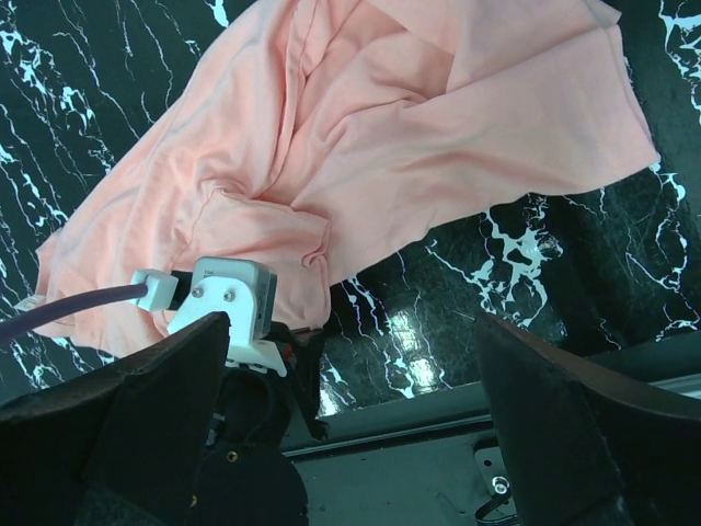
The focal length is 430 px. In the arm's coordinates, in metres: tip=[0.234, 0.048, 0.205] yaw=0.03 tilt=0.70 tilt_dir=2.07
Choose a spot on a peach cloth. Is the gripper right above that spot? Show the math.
Peach cloth: pixel (336, 128)
Going straight down, the gripper lands at: (445, 230)
Gap right in the picture ≈ -0.083 m
Gap up in the picture ≈ 0.076 m
Picture right, in the arm's axes = (cos(yaw), sin(yaw)) = (cos(0.03), sin(0.03)) = (1.000, 0.030)
Picture up, in the arm's axes = (-sin(yaw), cos(yaw)) = (-0.030, 1.000)
Move = gap right * picture right + gap up * picture up = -0.083 * (1.000, 0.030) + 0.076 * (-0.030, 1.000) = (-0.085, 0.074) m
Target = tip + move = (0.234, 0.048) + (-0.085, 0.074) = (0.149, 0.122) m
Distance to move = sqrt((-0.085)^2 + 0.074^2) = 0.113 m
Lined up (within 0.02 m)? 0.113 >= 0.02, so no
